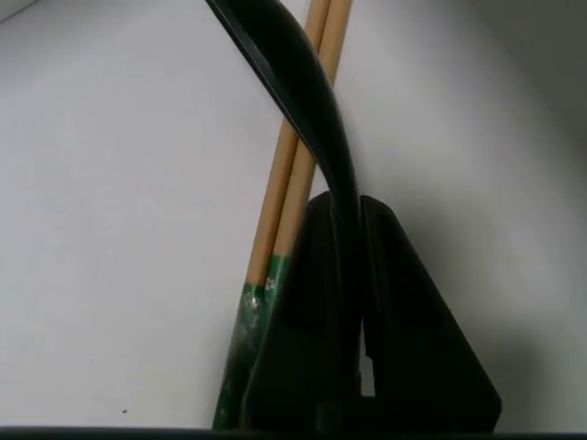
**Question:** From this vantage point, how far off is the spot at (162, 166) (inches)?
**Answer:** Around 5.5in.

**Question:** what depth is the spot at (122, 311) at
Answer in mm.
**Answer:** Around 134mm.

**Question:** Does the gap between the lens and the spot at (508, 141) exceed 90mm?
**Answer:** Yes.

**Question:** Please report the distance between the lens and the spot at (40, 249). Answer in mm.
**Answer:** Around 137mm.

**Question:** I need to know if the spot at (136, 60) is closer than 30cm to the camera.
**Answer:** Yes.

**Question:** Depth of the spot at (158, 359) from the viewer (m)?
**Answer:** Around 0.132m.

